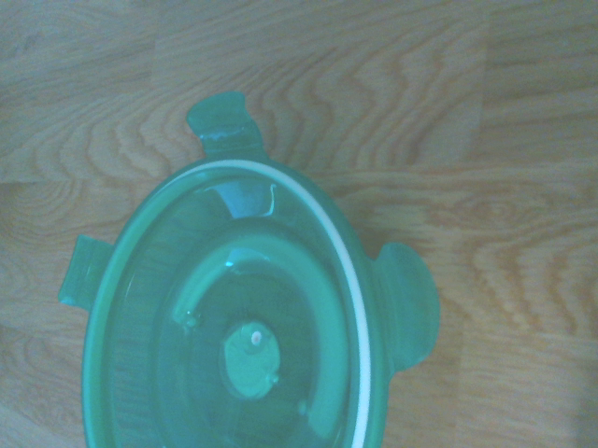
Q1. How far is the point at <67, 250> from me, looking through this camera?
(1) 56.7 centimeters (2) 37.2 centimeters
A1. (2)

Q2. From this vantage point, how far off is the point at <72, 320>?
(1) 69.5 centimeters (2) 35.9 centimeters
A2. (2)

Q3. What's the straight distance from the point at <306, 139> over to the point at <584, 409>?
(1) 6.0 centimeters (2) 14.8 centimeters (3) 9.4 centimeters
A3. (2)

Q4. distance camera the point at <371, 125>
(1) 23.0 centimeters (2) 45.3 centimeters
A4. (1)

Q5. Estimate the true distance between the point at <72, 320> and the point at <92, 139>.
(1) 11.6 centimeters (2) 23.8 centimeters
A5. (1)

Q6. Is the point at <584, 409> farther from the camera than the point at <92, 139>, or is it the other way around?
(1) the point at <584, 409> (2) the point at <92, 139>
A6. (2)

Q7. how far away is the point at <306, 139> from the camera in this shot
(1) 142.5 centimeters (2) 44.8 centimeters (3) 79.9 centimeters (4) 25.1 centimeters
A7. (4)

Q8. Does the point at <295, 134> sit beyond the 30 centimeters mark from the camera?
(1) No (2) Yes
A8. (1)

